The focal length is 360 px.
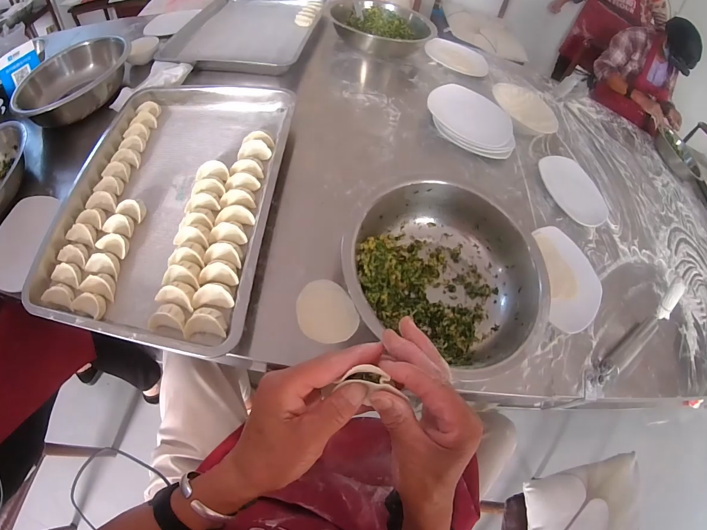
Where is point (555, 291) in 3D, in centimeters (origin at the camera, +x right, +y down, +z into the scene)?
(34.6, 3.9, 55.0)

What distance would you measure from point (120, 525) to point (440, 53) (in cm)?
117.9

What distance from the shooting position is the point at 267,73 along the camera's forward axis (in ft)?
2.351

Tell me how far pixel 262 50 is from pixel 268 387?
83.5 cm

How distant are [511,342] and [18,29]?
1787 millimetres

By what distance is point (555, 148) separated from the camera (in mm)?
782

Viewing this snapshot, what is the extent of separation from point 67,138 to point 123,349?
54.6 centimetres

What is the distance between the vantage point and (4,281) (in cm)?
39.8

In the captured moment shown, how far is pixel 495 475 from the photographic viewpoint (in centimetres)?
51.7

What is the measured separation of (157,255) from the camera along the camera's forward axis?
18.46 inches

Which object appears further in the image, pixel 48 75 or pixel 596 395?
pixel 48 75

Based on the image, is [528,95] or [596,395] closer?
[596,395]

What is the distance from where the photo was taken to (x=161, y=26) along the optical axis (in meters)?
0.743

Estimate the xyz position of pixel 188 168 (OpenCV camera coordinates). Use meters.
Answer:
(-0.272, -0.167, 0.551)

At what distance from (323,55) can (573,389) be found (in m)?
0.924

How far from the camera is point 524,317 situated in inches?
18.22

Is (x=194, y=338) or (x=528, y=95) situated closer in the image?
(x=194, y=338)

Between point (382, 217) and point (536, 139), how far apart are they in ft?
1.843

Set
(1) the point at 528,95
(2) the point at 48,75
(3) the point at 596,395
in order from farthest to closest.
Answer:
(1) the point at 528,95, (2) the point at 48,75, (3) the point at 596,395

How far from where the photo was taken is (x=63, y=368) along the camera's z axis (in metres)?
0.511

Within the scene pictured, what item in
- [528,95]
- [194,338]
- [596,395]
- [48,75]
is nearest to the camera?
[194,338]

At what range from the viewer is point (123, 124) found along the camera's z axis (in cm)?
56.3

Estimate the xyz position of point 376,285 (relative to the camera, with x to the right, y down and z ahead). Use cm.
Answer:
(2.9, 2.6, 45.7)
